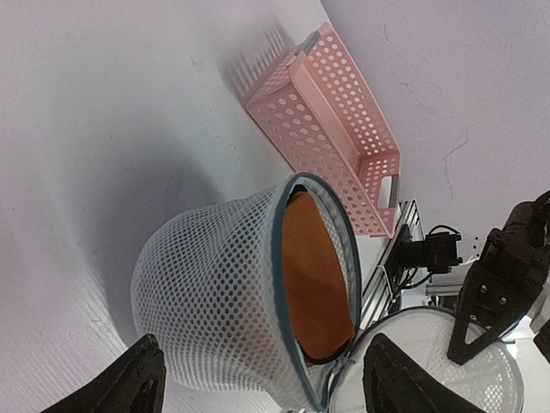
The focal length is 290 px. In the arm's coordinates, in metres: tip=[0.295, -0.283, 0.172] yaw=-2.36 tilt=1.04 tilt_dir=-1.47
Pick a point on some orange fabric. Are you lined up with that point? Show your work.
Orange fabric: at (312, 271)
Where the gripper would land if lowered vertically: (137, 318)
Error right in the image: about 0.105 m
Error up in the image: about 0.036 m
Image right, in the arm's axes = (cos(yaw), sin(yaw)) = (cos(-2.36), sin(-2.36)) = (-0.710, -0.704)
Image up, in the arm's axes = (-sin(yaw), cos(yaw)) = (0.704, -0.710)
Move = error right * image right + error up * image up = 0.105 * (-0.710, -0.704) + 0.036 * (0.704, -0.710) = (-0.049, -0.099) m
Goal = tip + move = (0.295, -0.283) + (-0.049, -0.099) = (0.246, -0.382) m
Distance to move = sqrt((-0.049)^2 + (-0.099)^2) = 0.110 m
Lined up (within 0.02 m)? 0.110 >= 0.02, so no
